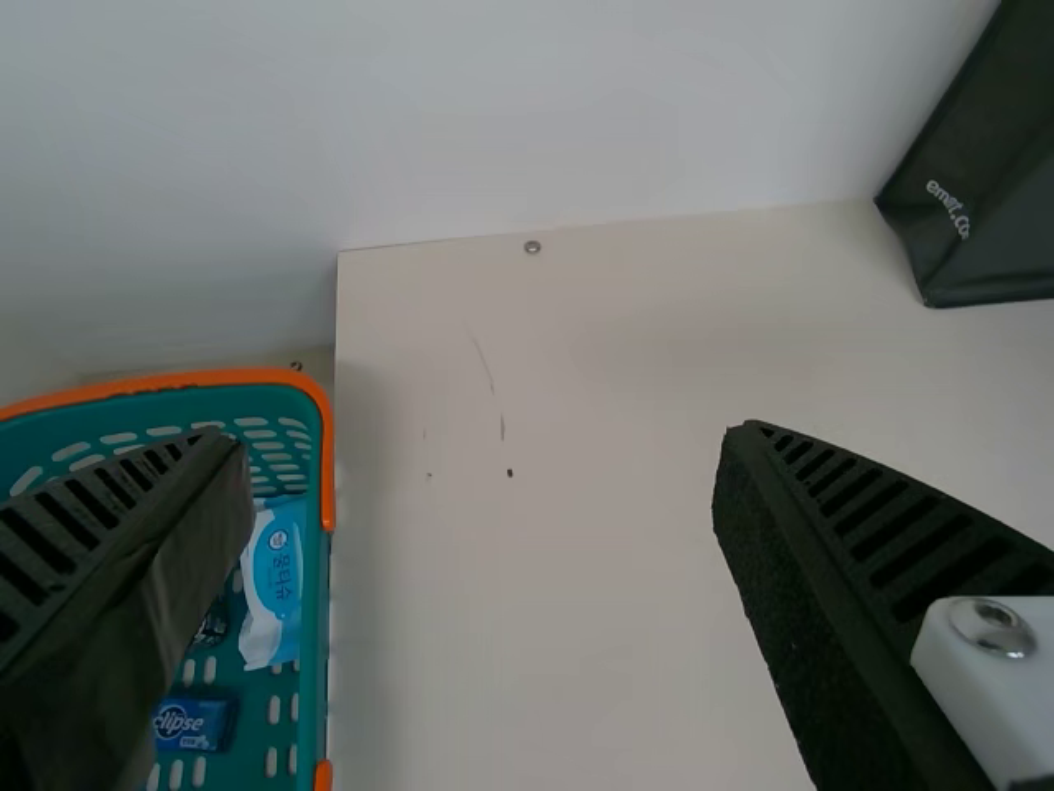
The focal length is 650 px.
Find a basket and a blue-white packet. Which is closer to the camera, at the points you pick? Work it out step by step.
Basket: pixel (272, 407), depth ~ 47.3 cm
Blue-white packet: pixel (272, 559), depth ~ 52.2 cm
Compare the depths: 47.3 < 52.2
Closer to the camera: basket
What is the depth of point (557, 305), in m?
0.534
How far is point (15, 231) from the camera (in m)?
0.495
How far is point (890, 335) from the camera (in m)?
0.515
